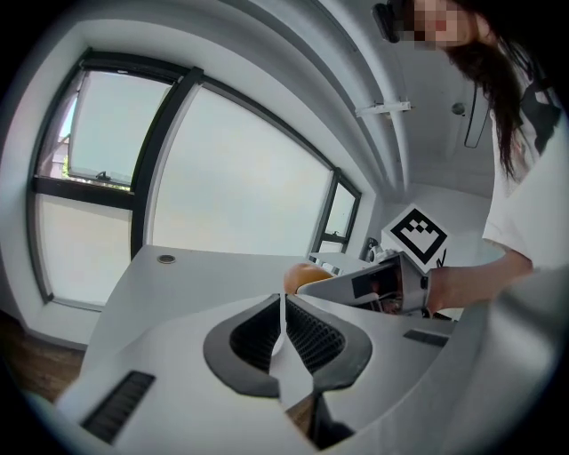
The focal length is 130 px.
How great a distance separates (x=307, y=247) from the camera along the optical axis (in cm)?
147.2

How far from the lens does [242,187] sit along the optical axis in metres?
0.872

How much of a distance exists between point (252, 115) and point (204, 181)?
0.567m

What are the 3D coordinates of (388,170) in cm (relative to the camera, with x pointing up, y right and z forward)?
(66.7, 119.6, 126.4)

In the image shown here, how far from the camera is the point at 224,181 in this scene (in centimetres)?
79.1

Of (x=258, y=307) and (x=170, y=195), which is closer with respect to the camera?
(x=258, y=307)

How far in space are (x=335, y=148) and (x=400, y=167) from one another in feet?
3.220

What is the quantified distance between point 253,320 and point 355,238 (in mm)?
2110

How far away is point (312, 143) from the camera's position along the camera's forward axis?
104.1 centimetres

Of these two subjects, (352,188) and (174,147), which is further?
(352,188)

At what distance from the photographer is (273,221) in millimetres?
1105

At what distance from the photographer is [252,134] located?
31.63 inches

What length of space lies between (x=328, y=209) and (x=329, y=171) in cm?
42.2

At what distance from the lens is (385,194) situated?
1955mm

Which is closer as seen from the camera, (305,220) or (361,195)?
(305,220)

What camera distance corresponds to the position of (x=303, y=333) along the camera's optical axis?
79 millimetres

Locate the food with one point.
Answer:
(300, 274)

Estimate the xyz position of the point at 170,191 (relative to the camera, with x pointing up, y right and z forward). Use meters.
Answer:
(0.203, -0.646, 0.607)
